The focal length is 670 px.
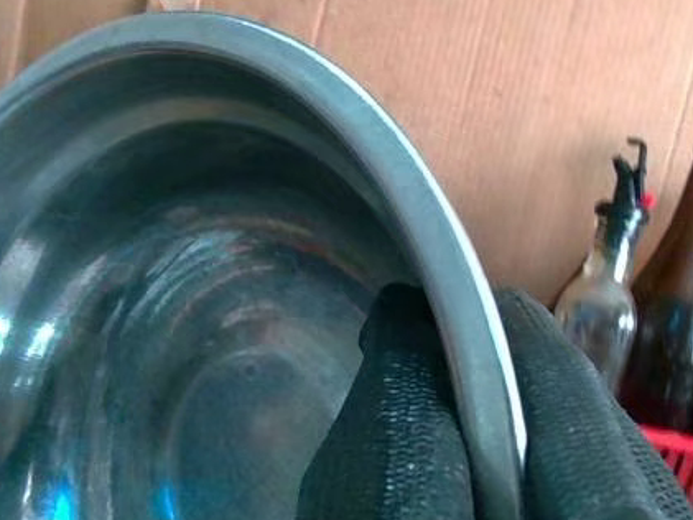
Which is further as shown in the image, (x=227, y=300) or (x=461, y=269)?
(x=227, y=300)

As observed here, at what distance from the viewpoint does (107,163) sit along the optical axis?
0.131m

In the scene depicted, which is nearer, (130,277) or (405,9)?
(130,277)

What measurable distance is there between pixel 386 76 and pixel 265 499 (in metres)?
0.489

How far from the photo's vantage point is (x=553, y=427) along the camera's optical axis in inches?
2.42

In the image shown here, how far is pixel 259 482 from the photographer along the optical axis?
135 mm

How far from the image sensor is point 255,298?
14.1 cm

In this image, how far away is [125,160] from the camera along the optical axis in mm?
131

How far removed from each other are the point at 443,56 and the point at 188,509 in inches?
19.41

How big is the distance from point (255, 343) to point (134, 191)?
0.128ft

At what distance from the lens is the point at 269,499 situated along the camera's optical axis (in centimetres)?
13.4

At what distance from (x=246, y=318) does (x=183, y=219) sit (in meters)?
0.024

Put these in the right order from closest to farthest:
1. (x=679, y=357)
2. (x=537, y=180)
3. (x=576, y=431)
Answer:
(x=576, y=431) < (x=679, y=357) < (x=537, y=180)

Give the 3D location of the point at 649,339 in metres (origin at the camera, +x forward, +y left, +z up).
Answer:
(0.411, -0.191, -0.050)

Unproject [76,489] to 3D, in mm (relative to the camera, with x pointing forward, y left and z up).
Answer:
(151, 59, -50)

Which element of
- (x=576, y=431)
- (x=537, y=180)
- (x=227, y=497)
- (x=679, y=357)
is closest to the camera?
(x=576, y=431)

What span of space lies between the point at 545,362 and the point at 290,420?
75mm

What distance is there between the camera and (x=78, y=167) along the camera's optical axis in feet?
0.428

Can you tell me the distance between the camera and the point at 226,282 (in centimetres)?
14.3

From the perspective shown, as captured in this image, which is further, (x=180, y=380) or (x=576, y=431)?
(x=180, y=380)

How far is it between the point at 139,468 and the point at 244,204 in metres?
0.064

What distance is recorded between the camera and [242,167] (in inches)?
4.97

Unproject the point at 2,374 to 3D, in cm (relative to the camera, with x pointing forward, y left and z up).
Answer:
(14.8, 7.3, -2.4)
